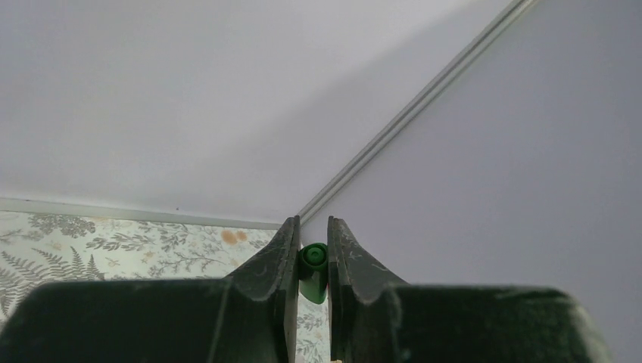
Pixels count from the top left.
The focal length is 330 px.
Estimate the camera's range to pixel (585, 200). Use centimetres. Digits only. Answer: 59.2
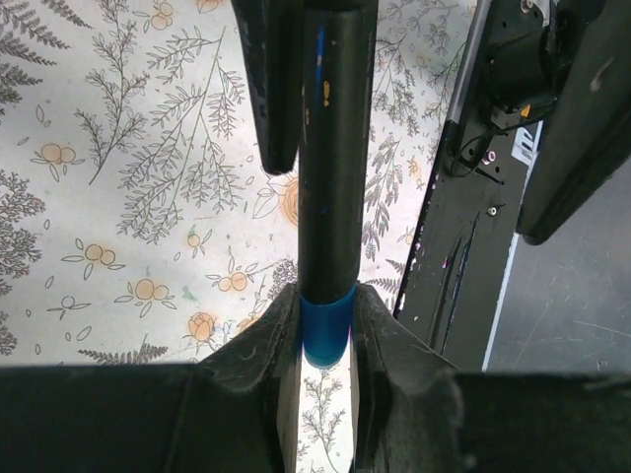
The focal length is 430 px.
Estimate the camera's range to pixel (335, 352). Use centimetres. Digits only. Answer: 13.2
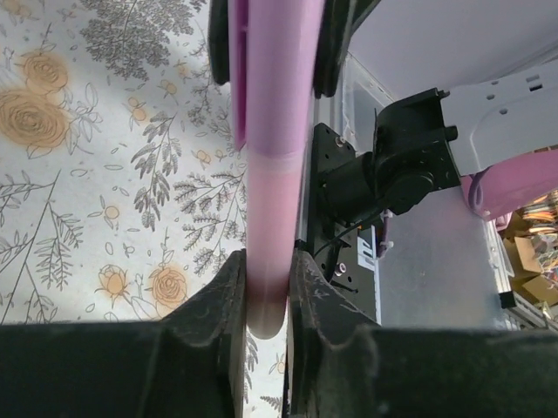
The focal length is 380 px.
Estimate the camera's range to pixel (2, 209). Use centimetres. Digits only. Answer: 21.1
